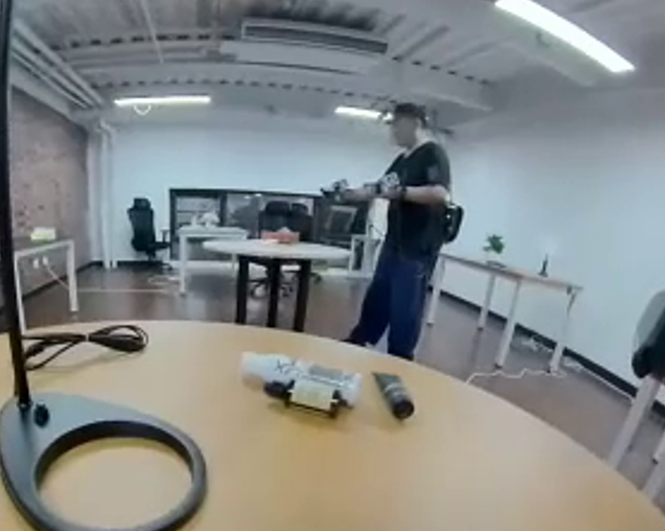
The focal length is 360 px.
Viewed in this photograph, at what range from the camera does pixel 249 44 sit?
3529 mm

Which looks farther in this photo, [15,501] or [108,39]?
[108,39]

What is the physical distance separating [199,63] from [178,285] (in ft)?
9.108

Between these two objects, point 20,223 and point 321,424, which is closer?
point 321,424

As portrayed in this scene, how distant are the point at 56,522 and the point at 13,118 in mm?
4375

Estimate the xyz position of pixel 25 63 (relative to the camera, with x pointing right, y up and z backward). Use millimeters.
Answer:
(-2793, 2338, -2733)

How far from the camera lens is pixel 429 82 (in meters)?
4.973

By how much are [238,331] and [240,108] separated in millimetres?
5877

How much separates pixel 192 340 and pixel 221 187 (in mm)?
5747

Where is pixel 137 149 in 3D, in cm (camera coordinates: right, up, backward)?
(-294.2, 203.6, -532.9)

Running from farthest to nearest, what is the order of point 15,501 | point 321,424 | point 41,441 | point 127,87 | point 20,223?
point 127,87, point 20,223, point 321,424, point 41,441, point 15,501

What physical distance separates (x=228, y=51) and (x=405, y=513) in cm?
434.7

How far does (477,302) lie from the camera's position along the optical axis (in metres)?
5.344

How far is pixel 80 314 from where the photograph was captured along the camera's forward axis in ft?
9.206

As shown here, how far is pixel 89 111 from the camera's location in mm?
4646

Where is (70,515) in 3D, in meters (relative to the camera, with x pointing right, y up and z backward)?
(-0.160, -0.160, -0.152)

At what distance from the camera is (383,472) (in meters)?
0.294

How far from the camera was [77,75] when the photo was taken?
363.7cm

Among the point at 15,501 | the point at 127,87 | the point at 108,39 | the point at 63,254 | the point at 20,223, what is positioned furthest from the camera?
the point at 127,87

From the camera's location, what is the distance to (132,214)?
5.238m

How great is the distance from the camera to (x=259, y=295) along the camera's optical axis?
4.530 metres

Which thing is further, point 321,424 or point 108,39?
point 108,39

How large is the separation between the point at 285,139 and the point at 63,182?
11.453 ft
